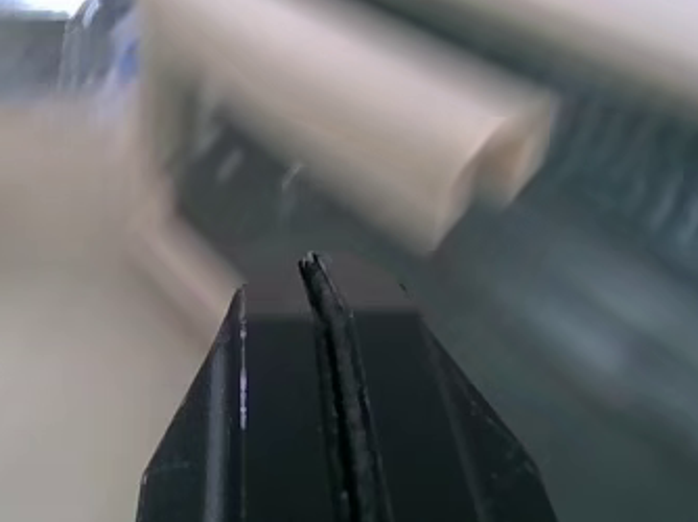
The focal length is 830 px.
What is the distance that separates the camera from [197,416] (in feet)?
0.23

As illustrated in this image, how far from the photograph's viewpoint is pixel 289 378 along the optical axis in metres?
0.07

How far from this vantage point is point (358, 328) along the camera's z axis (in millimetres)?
73

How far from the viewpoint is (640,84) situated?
18.3cm

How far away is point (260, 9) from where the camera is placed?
233 mm

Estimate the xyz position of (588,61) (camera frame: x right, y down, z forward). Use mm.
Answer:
(53, -45, 188)

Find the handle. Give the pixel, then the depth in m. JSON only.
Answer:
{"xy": [333, 92], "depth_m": 0.198}

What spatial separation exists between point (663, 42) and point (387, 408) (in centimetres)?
12.7

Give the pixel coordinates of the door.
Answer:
(554, 280)

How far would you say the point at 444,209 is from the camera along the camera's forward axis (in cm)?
17.4

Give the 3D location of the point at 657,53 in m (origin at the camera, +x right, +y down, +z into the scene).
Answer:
(0.061, -0.042, 0.168)

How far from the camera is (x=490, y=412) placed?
71 millimetres

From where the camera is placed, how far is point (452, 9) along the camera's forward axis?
0.21 metres
